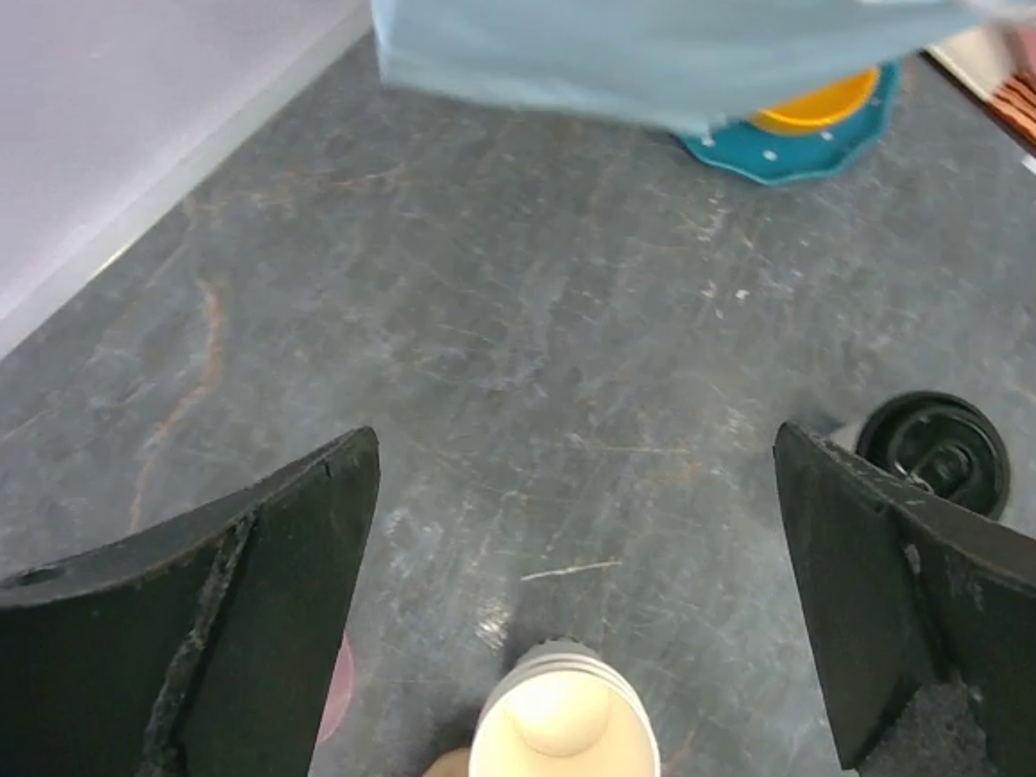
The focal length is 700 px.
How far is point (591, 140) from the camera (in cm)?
53.8
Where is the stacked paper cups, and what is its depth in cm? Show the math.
Pixel: (564, 727)
Opposite edges: (484, 708), (645, 708)
Size in pixels = 645 - 484 = 161 px
Actual size: about 7.6 cm
Distance = focal length * actual size / size in pixels = 700 * 7.6 / 161 = 33.0 cm
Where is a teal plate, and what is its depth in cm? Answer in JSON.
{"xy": [788, 147], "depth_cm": 53.3}
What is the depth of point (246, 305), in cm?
50.1
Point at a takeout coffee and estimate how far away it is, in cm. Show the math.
Pixel: (931, 452)
Opposite edges: (873, 412), (1009, 476)
Size in pixels = sqrt((1009 - 873)^2 + (476 - 412)^2) = 150 px
Actual size: about 7.9 cm
Distance = focal length * actual size / size in pixels = 700 * 7.9 / 150 = 36.9 cm
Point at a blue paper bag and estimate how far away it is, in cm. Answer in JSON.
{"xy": [716, 8], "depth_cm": 19.4}
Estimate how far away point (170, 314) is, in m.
0.50
